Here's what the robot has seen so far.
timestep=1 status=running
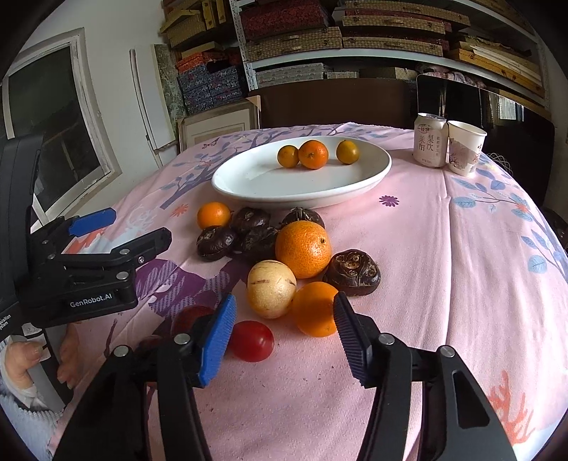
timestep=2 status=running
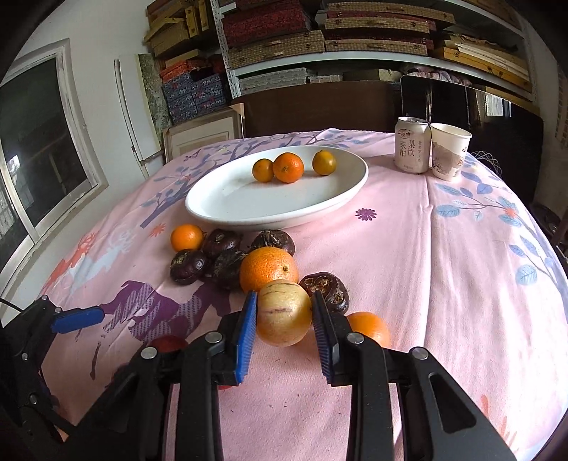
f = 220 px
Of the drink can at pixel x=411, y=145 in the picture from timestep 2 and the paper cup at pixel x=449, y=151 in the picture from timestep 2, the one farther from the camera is the drink can.
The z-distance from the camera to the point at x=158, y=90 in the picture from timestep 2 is 1106 mm.
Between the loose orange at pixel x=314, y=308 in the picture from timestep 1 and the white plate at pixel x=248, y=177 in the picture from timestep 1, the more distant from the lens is the white plate.
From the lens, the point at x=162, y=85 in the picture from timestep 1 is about 1052 mm away.
